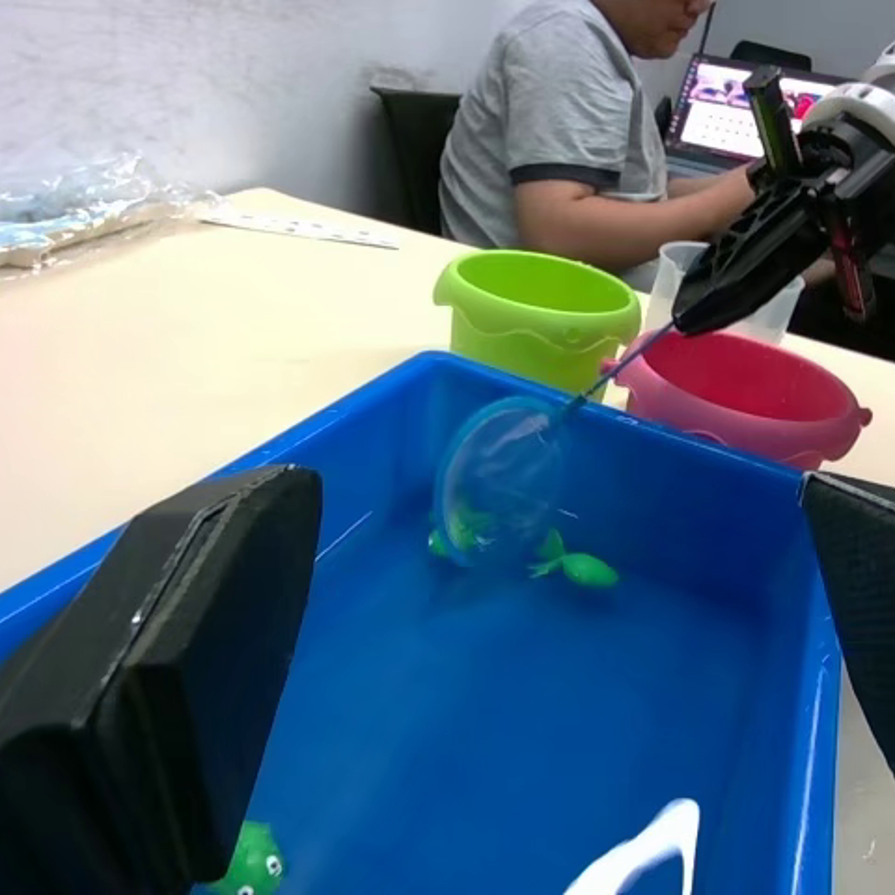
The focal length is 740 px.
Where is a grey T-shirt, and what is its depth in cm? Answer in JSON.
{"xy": [554, 110], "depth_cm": 85.0}
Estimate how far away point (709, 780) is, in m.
0.22
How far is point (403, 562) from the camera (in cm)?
29.1
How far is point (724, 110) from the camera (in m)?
1.31
